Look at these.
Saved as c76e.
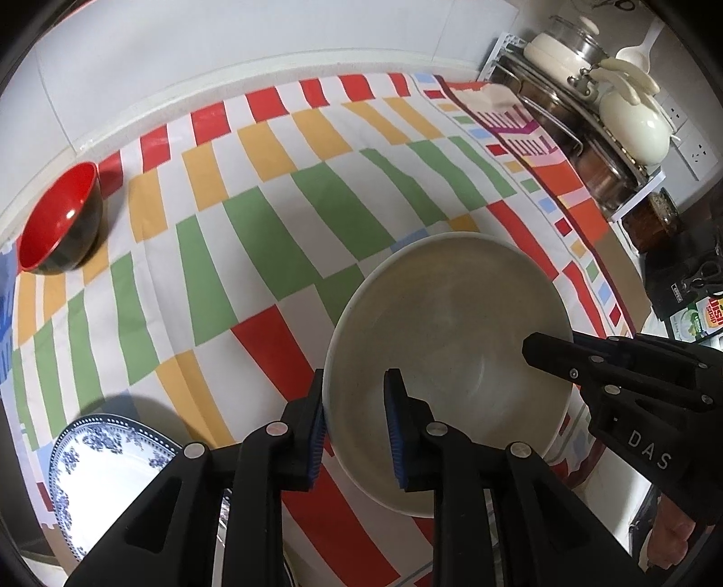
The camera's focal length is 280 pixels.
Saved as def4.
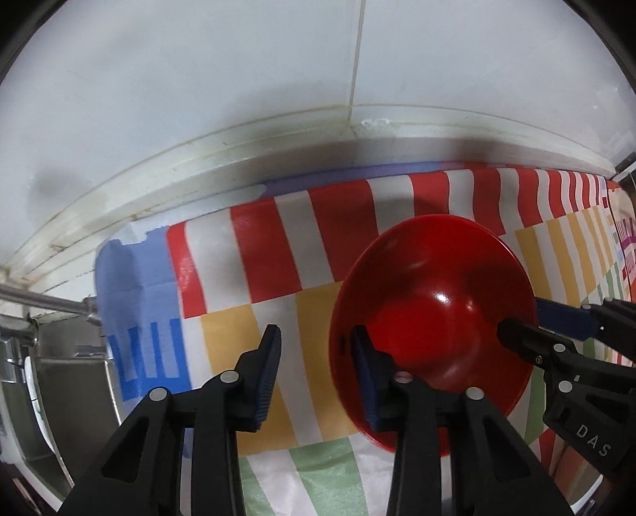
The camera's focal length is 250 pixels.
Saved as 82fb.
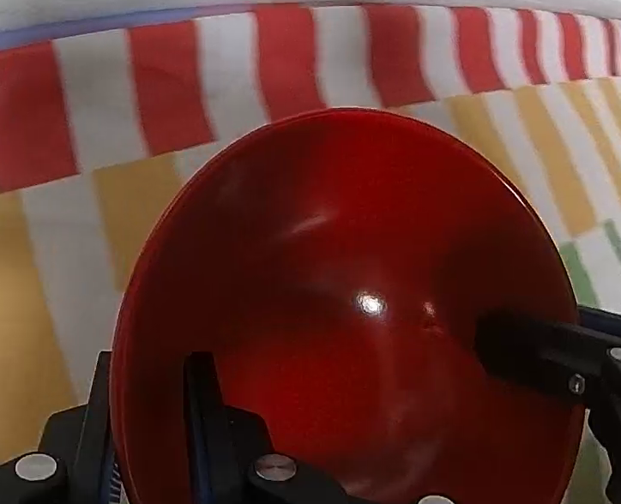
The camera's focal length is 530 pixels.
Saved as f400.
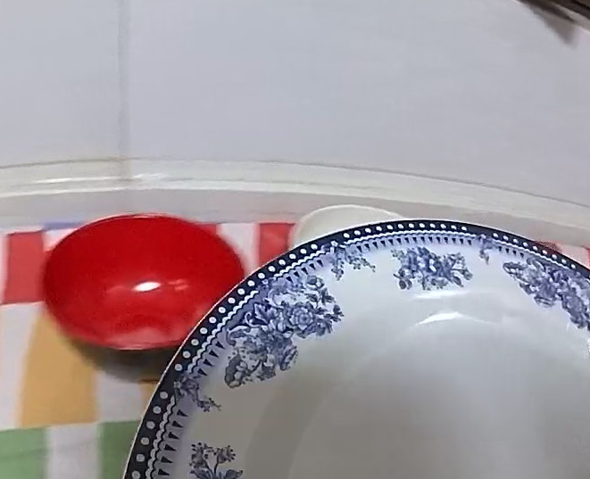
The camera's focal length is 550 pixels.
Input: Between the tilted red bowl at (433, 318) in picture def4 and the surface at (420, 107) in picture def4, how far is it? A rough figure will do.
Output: 0.15 metres
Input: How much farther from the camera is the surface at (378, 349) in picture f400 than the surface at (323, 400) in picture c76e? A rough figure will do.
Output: 0.06 metres
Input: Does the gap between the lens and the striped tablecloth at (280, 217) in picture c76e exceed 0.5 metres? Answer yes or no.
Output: no
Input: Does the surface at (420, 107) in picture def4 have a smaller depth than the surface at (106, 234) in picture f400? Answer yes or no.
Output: yes
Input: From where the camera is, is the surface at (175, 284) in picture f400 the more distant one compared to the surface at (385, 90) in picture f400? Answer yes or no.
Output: no
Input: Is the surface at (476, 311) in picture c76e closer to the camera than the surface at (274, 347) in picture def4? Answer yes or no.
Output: no
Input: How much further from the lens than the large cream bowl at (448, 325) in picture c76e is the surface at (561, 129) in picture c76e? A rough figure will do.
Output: 0.17 metres
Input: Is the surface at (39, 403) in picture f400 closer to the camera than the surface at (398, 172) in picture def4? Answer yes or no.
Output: no
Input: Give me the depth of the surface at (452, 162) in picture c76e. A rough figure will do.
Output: 0.28 metres
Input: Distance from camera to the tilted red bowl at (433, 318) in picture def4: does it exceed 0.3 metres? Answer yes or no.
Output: no
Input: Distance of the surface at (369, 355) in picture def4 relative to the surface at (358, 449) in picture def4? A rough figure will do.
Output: 0.10 metres
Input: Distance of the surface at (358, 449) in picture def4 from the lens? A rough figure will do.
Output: 0.14 metres
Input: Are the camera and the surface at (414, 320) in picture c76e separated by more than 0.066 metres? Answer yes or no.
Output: yes
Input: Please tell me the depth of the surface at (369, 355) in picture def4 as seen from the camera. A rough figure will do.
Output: 0.09 metres
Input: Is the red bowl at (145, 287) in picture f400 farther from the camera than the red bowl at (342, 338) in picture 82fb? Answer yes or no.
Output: yes
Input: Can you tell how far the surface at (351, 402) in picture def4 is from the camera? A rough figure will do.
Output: 0.09 metres
